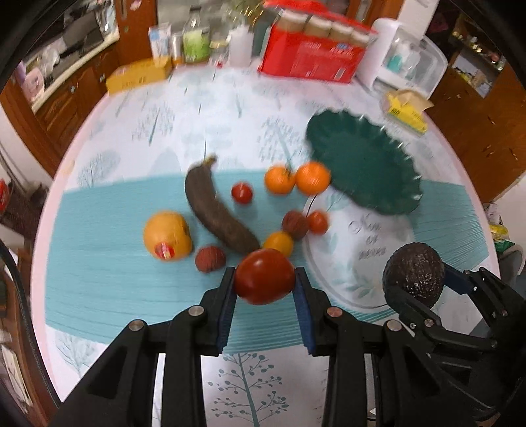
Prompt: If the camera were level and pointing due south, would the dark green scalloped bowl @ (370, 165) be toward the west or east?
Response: West.

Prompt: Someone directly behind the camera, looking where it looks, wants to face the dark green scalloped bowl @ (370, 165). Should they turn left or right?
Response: Right.

